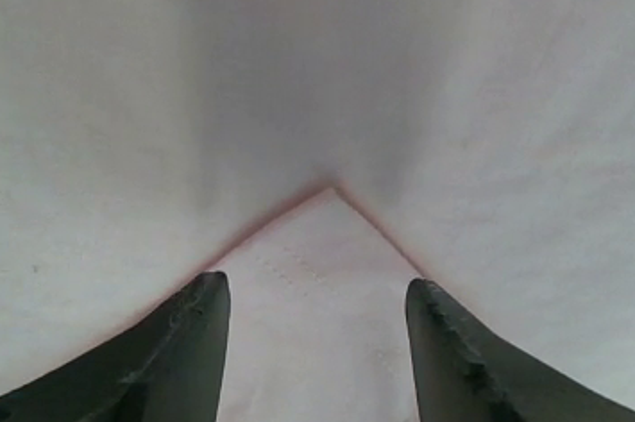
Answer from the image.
How much more must the gripper move forward for its fingers to be level with the cloth at (564, 20) (cm)? -> 4.2
Is the gripper more to the left than the cloth at (564, 20) is? Yes or no? -> Yes
